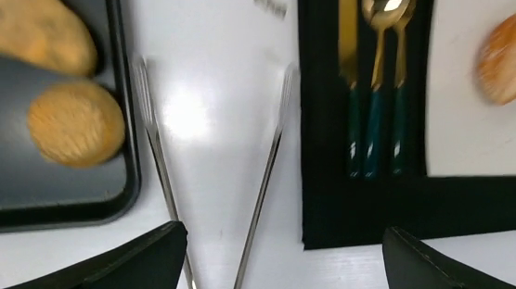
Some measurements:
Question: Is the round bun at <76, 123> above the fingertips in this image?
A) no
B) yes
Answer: B) yes

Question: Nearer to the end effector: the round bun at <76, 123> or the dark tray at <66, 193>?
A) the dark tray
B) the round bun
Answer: B) the round bun

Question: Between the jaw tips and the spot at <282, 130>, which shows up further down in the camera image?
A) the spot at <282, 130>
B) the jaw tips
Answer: B) the jaw tips

